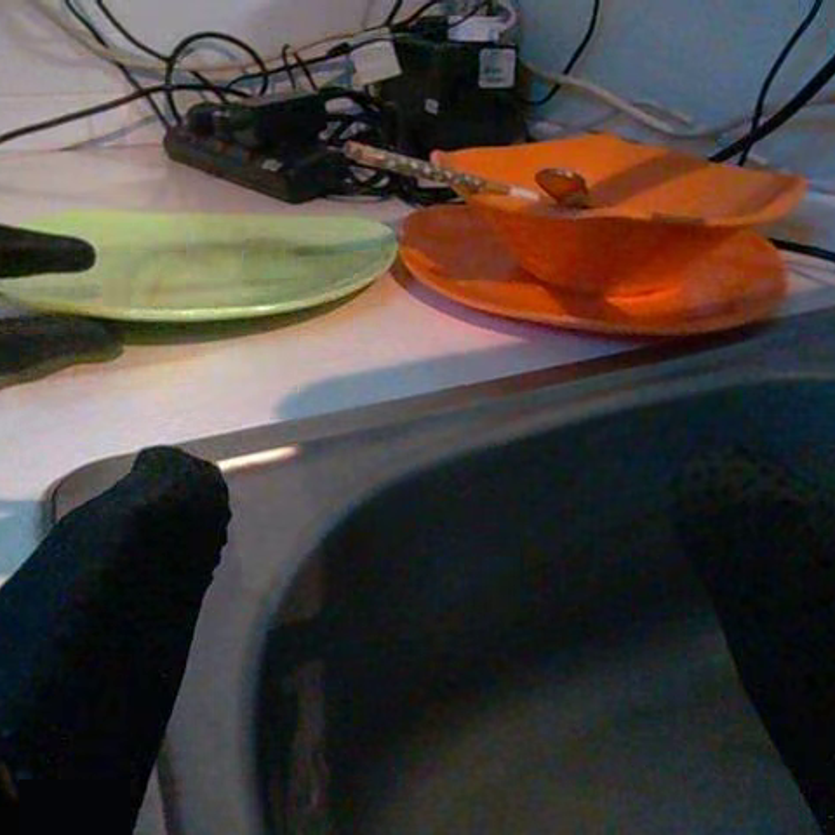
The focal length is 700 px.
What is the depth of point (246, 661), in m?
0.178
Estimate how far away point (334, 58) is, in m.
0.730
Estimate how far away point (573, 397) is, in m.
0.299
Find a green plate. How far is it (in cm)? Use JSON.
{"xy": [167, 268], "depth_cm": 41.0}
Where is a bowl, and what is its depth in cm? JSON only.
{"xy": [620, 244], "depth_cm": 33.2}
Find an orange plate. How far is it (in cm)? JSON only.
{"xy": [731, 287], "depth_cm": 37.5}
